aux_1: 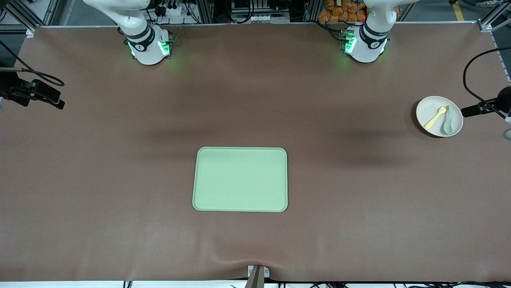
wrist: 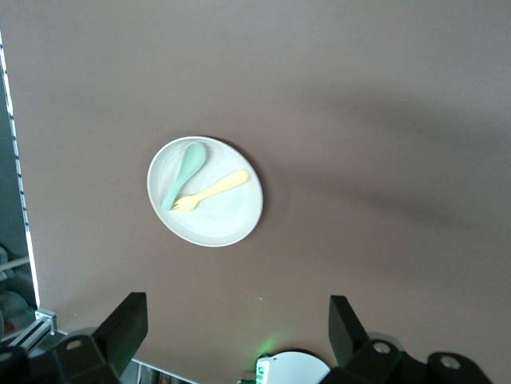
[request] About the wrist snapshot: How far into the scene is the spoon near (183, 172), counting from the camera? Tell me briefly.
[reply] 20.1 inches.
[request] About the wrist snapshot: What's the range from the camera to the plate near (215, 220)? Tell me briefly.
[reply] About 21.8 inches from the camera.
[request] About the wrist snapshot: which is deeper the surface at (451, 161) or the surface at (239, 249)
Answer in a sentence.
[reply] It's the surface at (239, 249).
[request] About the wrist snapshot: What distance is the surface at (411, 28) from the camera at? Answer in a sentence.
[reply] It's about 14.7 inches away.
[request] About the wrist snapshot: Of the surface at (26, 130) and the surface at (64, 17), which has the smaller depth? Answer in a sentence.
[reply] It's the surface at (64, 17).
